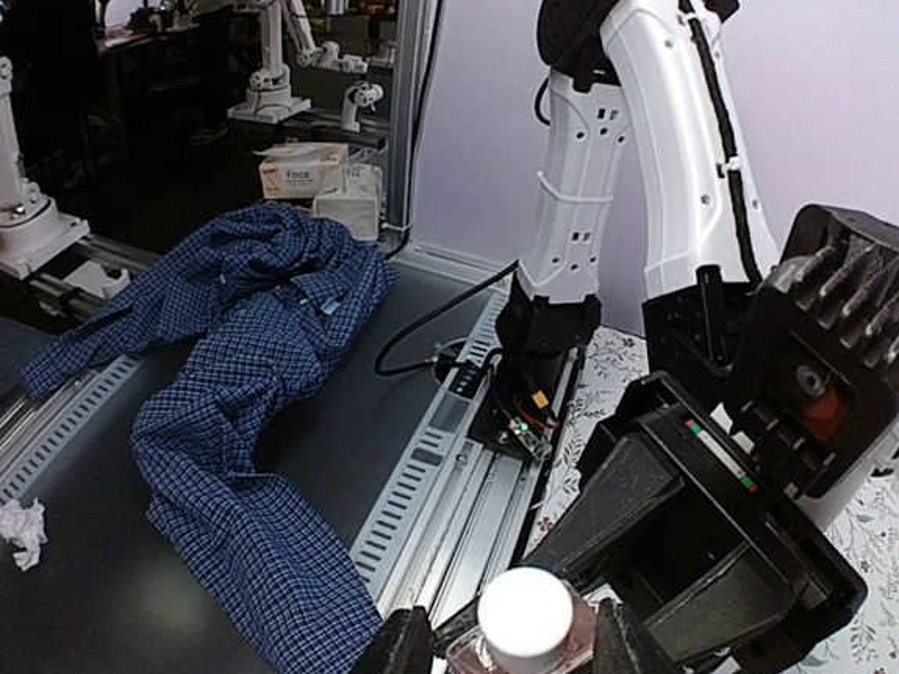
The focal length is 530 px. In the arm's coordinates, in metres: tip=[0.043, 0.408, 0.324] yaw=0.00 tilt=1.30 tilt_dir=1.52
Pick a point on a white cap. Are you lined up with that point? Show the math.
White cap: at (526, 615)
Going straight down, the gripper lands at: (509, 629)
Offset right in the image: about 0.000 m
Offset up in the image: about -0.004 m
Image right, in the arm's axes = (cos(yaw), sin(yaw)) = (cos(0.00), sin(0.00)) = (1.000, 0.000)
Image up, in the arm's axes = (-sin(yaw), cos(yaw)) = (0.000, 1.000)
Move = offset right * image right + offset up * image up = 0.000 * (1.000, 0.000) + (-0.004) * (0.000, 1.000) = (0.000, -0.004) m
New position = tip + move = (0.043, 0.408) + (0.000, -0.004) = (0.043, 0.404) m
Length of the move = sqrt(0.000^2 + (-0.004)^2) = 0.004 m
Lined up (within 0.02 m)? 0.004 < 0.02, so yes
